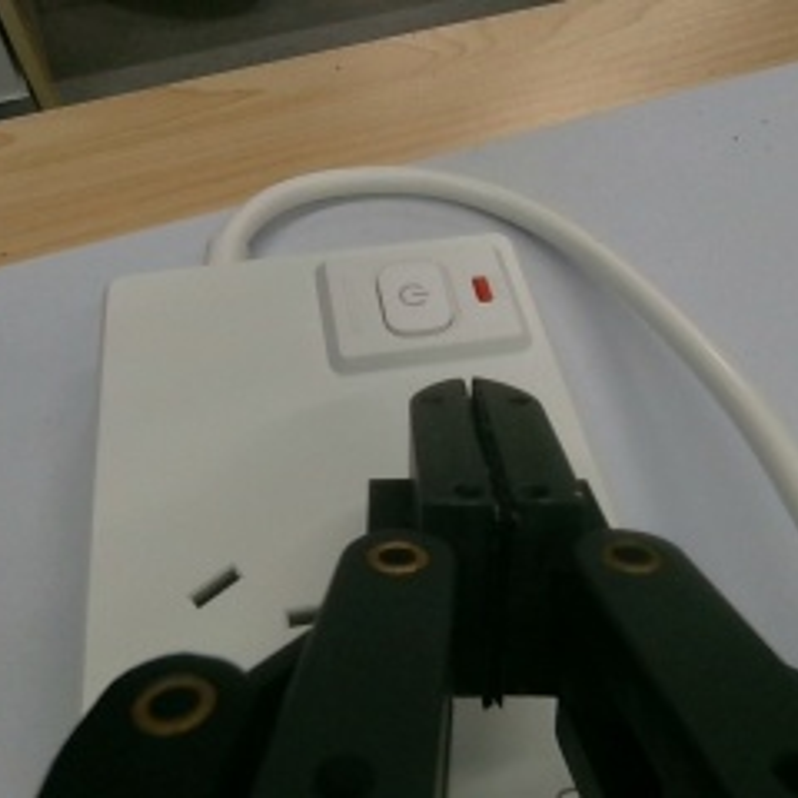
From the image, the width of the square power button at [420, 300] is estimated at 38 mm.
